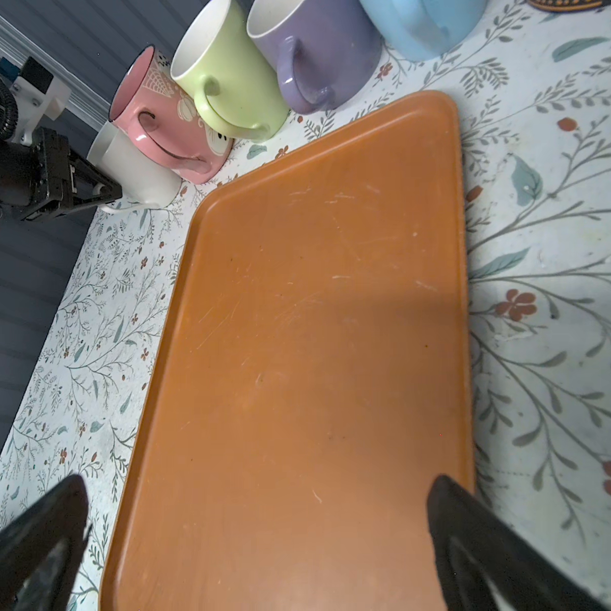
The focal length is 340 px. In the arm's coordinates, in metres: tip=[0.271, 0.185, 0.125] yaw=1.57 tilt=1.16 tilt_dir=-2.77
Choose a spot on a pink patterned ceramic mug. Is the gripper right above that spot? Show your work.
Pink patterned ceramic mug: at (167, 121)
Spot straight below the gripper: (401, 504)
Gap right in the image ≈ -0.134 m
Gap up in the image ≈ 0.326 m
Image right, in the arm's axes = (cos(yaw), sin(yaw)) = (cos(1.57), sin(1.57)) = (0.001, 1.000)
Image up, in the arm's axes = (-sin(yaw), cos(yaw)) = (-1.000, 0.001)
Move = gap right × image right + gap up × image up = -0.134 × (0.001, 1.000) + 0.326 × (-1.000, 0.001) = (-0.326, -0.134) m
New position = tip + move = (0.271, 0.185) + (-0.326, -0.134) = (-0.055, 0.051) m
Length of the move = √((-0.326)² + (-0.134)²) = 0.352 m
Lined up (within 0.02 m)? 0.352 ≥ 0.02, so no
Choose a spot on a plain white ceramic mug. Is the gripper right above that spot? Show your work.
Plain white ceramic mug: at (138, 169)
Spot straight below the gripper: (401, 504)
Gap right in the image ≈ -0.218 m
Gap up in the image ≈ 0.341 m
Image right, in the arm's axes = (cos(yaw), sin(yaw)) = (cos(1.57), sin(1.57)) = (0.001, 1.000)
Image up, in the arm's axes = (-sin(yaw), cos(yaw)) = (-1.000, 0.001)
Move = gap right × image right + gap up × image up = -0.218 × (0.001, 1.000) + 0.341 × (-1.000, 0.001) = (-0.341, -0.218) m
New position = tip + move = (0.271, 0.185) + (-0.341, -0.218) = (-0.070, -0.033) m
Length of the move = √((-0.341)² + (-0.218)²) = 0.405 m
Lined up (within 0.02 m)? 0.405 ≥ 0.02, so no
